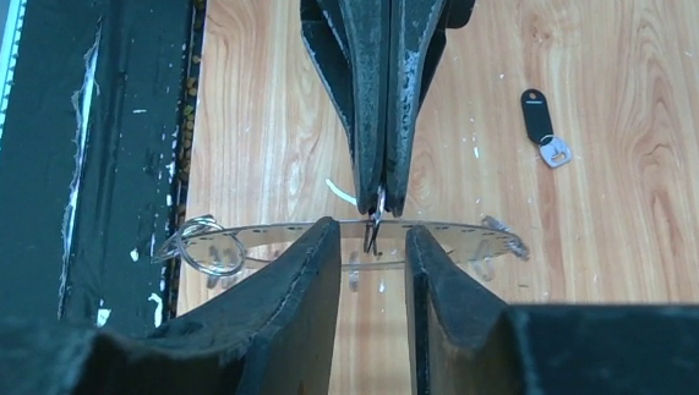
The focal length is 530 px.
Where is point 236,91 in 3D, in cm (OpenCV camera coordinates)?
(-8.4, -8.1, 40.0)

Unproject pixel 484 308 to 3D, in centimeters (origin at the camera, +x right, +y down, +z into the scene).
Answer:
(2.2, 1.8, 8.3)

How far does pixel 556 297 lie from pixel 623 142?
141 mm

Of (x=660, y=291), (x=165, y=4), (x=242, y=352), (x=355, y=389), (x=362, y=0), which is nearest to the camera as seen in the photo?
(x=242, y=352)

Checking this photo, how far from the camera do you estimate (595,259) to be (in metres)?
0.382

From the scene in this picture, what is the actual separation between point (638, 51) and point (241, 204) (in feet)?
1.155

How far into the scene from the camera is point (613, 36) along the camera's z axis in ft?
1.403

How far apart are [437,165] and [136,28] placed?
9.92 inches

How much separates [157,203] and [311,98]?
0.134m

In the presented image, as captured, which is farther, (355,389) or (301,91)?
(301,91)

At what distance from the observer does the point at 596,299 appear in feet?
1.235

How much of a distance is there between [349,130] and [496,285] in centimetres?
25.6

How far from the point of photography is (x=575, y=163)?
1.311ft

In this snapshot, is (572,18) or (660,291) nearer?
(660,291)

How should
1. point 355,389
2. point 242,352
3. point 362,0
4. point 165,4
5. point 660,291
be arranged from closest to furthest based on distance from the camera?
point 242,352 → point 362,0 → point 355,389 → point 660,291 → point 165,4

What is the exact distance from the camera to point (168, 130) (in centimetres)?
39.1

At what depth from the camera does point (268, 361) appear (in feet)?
0.241

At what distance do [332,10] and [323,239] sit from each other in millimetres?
70

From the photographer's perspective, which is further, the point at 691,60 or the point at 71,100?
the point at 691,60

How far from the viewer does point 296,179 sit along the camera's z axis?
38.7 cm

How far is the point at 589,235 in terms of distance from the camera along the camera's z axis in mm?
386

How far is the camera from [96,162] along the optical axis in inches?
15.02

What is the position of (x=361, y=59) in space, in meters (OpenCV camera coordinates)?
(0.003, -0.035, 0.131)
